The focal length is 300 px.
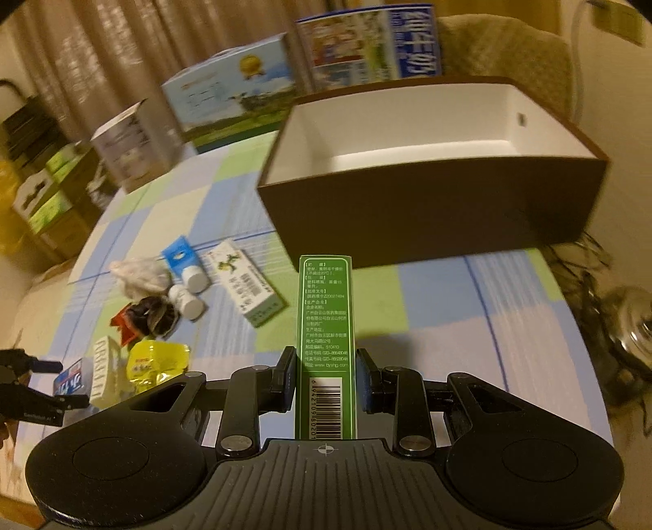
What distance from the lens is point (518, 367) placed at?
0.21 m

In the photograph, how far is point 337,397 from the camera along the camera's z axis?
0.12 m

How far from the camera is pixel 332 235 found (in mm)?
284

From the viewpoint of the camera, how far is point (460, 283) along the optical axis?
280mm

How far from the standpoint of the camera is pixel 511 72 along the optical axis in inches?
19.97

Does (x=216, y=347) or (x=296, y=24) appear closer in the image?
(x=216, y=347)

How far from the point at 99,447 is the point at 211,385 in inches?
1.78

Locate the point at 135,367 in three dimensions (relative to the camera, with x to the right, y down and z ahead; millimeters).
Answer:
(-210, 93, 282)

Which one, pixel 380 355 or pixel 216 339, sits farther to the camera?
pixel 216 339

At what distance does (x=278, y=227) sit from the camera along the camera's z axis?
0.28 m

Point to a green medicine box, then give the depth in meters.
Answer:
(327, 326), 0.141 meters

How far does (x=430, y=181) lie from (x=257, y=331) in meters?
0.22

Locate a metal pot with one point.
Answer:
(636, 326)

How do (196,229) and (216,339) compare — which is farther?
(196,229)

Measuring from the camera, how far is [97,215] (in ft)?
3.54

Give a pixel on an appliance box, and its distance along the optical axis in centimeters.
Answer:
(131, 151), 55.4 centimeters

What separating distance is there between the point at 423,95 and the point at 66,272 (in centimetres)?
152.9

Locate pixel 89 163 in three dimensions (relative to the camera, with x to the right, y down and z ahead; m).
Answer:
(-1.109, -0.561, 1.036)

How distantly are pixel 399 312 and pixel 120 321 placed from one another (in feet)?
1.11

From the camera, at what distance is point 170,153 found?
65.5cm

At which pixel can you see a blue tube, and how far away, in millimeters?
[179,253], 410 millimeters
